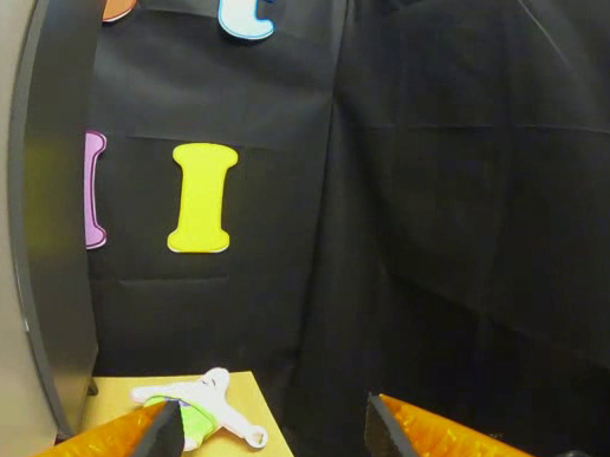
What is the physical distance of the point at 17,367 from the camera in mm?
302

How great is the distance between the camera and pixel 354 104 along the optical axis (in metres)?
0.978

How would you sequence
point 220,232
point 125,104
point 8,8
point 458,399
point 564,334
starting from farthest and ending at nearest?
point 220,232 > point 125,104 > point 458,399 > point 564,334 > point 8,8

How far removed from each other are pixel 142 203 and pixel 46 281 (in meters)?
0.476

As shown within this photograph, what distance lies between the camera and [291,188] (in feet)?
3.391

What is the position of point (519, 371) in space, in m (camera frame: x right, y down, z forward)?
(0.366, 0.265, 0.524)

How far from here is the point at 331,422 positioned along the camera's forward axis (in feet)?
3.259

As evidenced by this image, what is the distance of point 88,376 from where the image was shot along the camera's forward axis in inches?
21.66

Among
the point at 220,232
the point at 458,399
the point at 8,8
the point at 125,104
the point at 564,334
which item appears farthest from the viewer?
the point at 220,232

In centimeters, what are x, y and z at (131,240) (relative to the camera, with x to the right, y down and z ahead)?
(-41.9, 3.2, 85.4)

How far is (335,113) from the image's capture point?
1048mm

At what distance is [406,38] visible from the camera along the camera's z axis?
2.612 feet

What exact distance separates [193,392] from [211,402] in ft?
0.130

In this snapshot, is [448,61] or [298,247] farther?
[298,247]

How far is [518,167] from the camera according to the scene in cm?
56.0

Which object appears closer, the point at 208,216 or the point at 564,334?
the point at 564,334

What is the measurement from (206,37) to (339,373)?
3.578 ft

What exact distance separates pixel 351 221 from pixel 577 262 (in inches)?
24.25

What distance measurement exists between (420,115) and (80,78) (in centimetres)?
67.0

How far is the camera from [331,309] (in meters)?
1.041

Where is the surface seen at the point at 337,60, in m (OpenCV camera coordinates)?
(0.108, -0.574, 1.047)

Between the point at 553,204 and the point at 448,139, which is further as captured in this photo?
the point at 448,139

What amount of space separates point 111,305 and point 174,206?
0.331 meters
